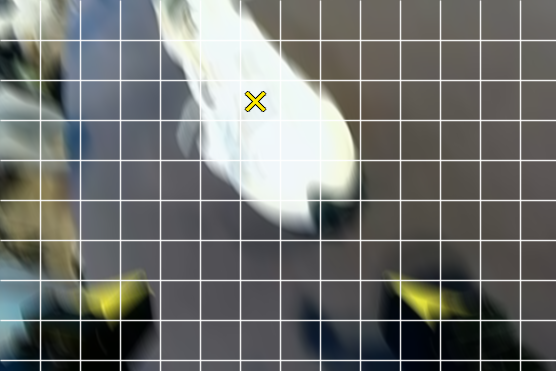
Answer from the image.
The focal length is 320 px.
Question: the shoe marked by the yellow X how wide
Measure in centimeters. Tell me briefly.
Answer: Looks like 8.8cm.

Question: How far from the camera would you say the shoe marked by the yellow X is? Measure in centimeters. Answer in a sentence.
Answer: It's roughly 22.3cm from the lens.

